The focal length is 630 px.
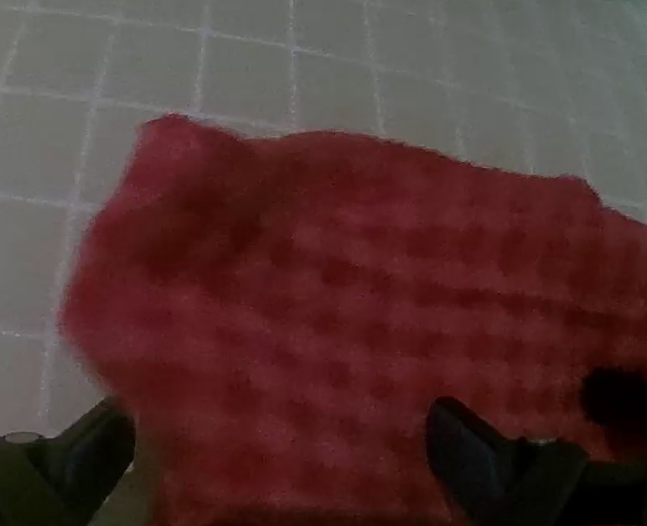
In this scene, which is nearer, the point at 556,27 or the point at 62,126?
the point at 62,126

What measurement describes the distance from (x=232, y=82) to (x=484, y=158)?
0.12m

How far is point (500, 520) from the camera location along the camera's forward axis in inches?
2.83

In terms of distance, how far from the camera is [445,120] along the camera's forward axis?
0.28 m

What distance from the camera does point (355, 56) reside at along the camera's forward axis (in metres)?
0.28

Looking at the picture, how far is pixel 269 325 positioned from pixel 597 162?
220mm

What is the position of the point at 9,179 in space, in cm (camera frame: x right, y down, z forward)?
(-11.2, -2.9, 19.9)

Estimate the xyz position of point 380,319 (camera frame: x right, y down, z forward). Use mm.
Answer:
(17, 17, 185)

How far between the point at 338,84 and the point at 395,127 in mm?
32

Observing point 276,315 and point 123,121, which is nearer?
point 276,315

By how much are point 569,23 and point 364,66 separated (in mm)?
180

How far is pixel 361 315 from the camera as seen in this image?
7.23 inches

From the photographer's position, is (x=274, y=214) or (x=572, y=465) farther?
(x=274, y=214)

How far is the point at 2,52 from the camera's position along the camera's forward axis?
22.1 cm

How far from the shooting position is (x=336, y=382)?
0.568ft

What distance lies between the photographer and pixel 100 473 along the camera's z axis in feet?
0.36

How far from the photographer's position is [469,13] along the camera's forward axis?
328 millimetres

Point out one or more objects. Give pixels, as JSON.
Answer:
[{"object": "red checked cloth", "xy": [391, 289]}]
